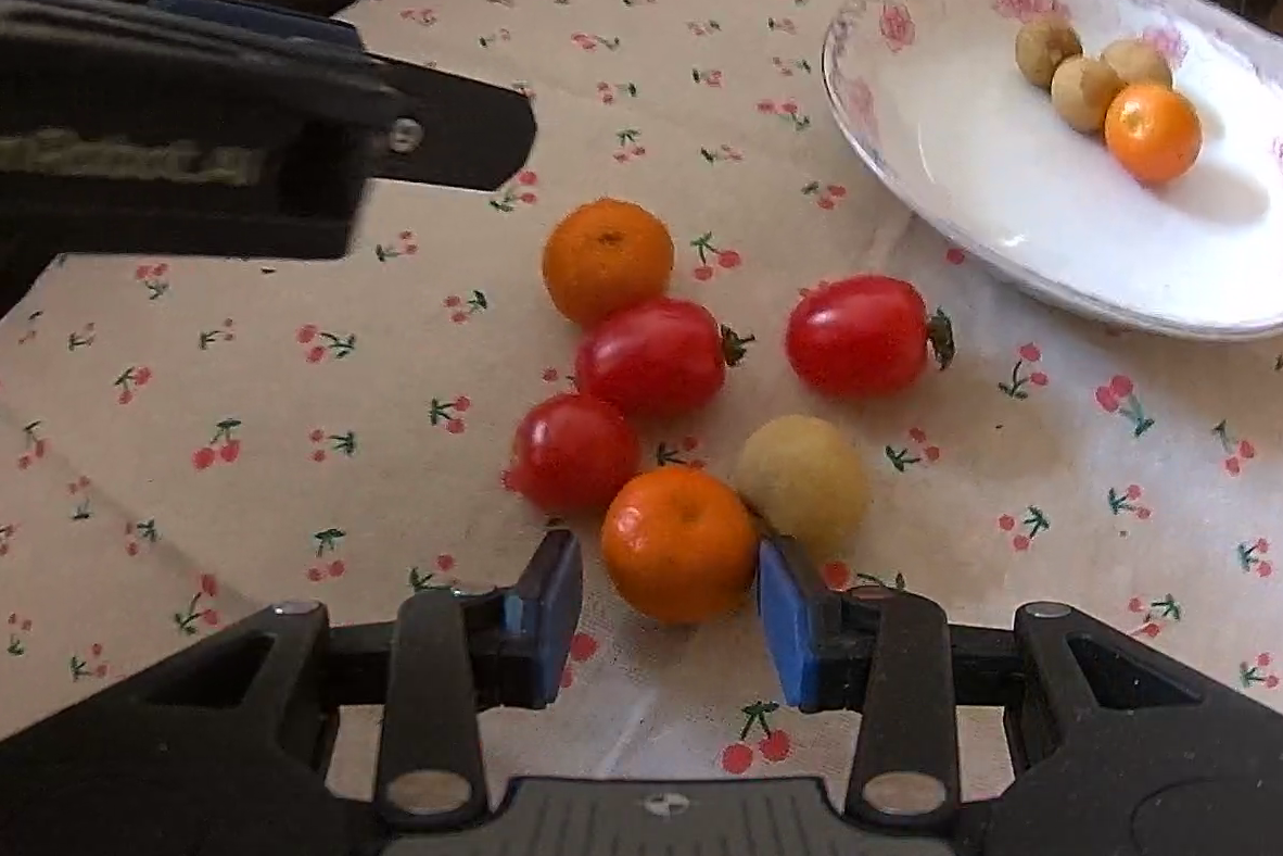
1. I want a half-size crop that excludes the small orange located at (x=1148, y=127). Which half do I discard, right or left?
right
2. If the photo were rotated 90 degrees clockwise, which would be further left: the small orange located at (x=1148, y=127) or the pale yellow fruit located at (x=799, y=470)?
the pale yellow fruit
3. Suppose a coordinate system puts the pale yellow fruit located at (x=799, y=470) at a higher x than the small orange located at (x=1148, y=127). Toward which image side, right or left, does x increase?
left
